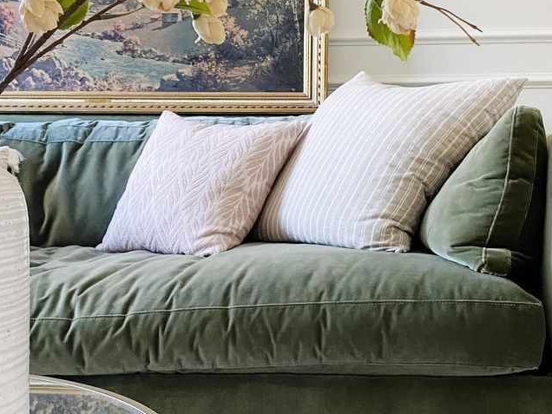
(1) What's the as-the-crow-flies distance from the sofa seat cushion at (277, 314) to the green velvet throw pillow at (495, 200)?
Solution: 43 centimetres
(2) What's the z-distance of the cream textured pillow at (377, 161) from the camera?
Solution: 241 centimetres
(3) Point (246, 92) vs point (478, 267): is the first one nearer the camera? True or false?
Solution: false
